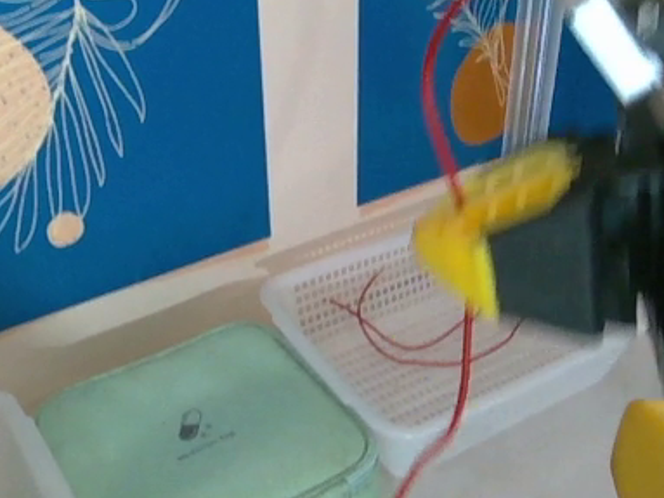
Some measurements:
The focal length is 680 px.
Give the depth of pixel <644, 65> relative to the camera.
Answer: 19.2 centimetres
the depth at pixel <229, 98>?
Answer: 67.9 centimetres
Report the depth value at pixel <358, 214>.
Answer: 86.1 centimetres
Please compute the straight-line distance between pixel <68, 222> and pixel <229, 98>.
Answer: 20.2 centimetres
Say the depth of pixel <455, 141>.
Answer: 91.0 centimetres
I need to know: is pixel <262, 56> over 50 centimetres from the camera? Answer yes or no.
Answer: yes
